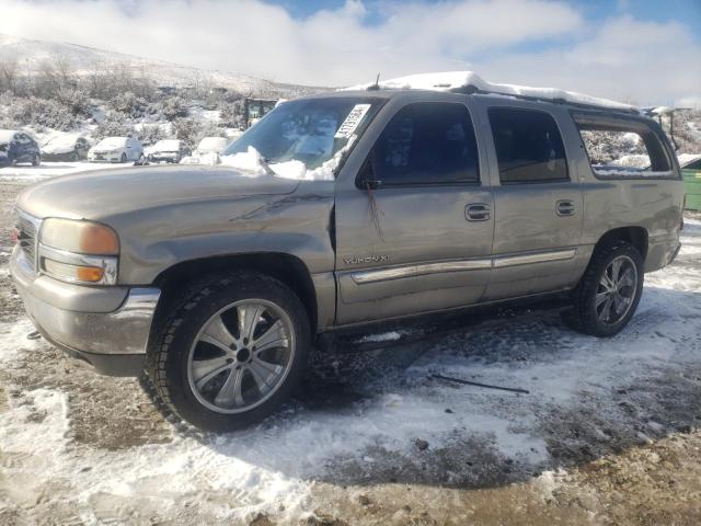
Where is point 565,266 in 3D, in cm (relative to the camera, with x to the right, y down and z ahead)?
(160, 3, 420)

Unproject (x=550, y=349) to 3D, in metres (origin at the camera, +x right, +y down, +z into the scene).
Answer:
(1.53, 0.66, 4.32)

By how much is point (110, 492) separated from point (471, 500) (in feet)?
5.15

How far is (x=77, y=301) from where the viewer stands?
2518 mm

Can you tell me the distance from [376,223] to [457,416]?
118 cm

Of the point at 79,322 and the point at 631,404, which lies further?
the point at 631,404

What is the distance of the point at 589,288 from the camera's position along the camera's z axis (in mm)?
4434

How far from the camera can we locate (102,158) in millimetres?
24609

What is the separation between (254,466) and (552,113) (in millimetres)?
3226

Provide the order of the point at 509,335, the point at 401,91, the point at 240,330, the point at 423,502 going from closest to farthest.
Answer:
the point at 423,502 → the point at 240,330 → the point at 401,91 → the point at 509,335

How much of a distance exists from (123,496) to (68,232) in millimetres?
1190

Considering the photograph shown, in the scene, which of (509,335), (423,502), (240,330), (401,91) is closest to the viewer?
(423,502)

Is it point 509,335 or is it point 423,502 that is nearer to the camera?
point 423,502

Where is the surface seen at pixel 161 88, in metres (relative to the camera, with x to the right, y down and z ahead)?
(-15.21, -14.06, 45.41)

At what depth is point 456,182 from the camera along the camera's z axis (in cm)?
353

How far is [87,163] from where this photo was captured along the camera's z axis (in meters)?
24.8

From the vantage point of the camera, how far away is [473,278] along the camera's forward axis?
3.66 meters

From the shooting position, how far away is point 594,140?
90.0ft

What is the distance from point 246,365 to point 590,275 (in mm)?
2843

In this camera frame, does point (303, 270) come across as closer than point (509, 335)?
Yes

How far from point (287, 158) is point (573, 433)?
2.26 metres

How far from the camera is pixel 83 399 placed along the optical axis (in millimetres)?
3211

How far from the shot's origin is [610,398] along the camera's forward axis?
3514 mm
